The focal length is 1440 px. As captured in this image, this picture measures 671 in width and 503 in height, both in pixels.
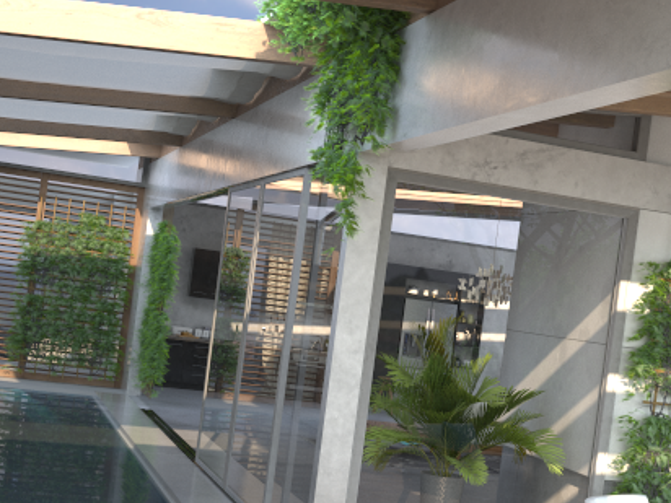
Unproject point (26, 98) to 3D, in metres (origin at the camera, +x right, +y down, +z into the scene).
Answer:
(-2.89, -1.44, 14.38)

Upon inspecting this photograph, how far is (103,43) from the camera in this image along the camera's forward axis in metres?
10.4

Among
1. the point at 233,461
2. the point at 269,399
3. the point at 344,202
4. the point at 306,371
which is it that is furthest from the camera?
the point at 233,461

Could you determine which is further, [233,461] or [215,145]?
[215,145]

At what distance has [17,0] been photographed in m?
10.2

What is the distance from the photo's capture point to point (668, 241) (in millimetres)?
9943

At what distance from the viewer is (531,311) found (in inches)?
383

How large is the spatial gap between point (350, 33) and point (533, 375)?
8.81 ft

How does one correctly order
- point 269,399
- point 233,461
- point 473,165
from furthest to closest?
1. point 233,461
2. point 269,399
3. point 473,165

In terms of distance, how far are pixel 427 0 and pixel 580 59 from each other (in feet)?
7.93

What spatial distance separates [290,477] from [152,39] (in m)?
3.24

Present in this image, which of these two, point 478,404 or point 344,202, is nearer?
point 344,202

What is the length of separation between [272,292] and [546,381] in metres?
2.77

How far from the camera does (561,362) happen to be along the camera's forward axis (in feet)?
32.1

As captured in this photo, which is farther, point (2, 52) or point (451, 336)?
point (2, 52)

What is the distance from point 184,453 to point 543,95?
31.5 feet

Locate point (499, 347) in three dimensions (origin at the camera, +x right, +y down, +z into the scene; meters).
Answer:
(1.10, 0.64, 9.68)

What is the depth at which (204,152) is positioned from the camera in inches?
653

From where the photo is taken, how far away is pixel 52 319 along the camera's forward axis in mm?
22153

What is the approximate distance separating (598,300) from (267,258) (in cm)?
325

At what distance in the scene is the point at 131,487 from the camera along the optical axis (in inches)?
500

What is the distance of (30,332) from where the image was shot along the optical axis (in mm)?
21945

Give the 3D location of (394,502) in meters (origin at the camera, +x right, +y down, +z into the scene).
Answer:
(0.39, 1.66, 9.51)
